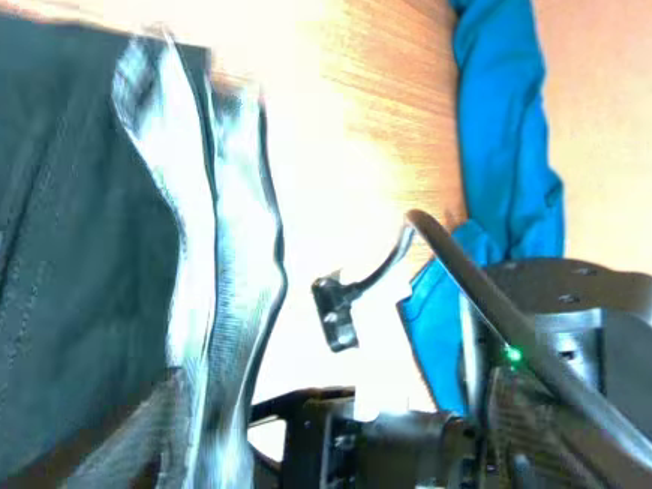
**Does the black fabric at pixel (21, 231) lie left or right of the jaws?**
Left.

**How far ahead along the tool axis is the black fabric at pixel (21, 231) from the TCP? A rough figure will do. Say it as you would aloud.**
Thirteen centimetres.

